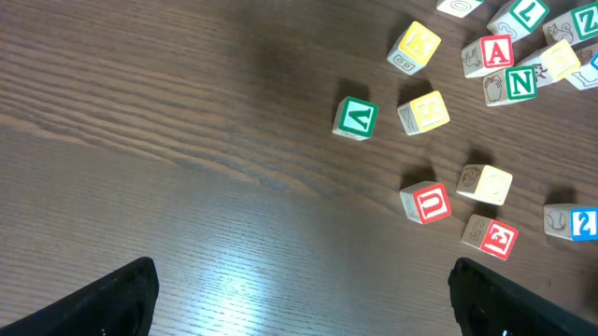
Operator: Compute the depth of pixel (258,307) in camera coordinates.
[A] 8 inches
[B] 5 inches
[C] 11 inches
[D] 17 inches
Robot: [C] 11 inches
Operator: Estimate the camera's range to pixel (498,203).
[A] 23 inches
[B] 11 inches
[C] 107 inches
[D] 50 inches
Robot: [B] 11 inches
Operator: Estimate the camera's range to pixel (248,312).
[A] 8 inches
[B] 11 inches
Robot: [B] 11 inches
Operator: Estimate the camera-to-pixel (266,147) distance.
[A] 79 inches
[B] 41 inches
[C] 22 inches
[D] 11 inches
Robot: [D] 11 inches
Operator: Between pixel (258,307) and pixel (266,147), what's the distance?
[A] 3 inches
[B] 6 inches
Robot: [B] 6 inches
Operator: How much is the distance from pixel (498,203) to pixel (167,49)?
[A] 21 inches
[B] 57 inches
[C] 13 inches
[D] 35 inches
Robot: [C] 13 inches
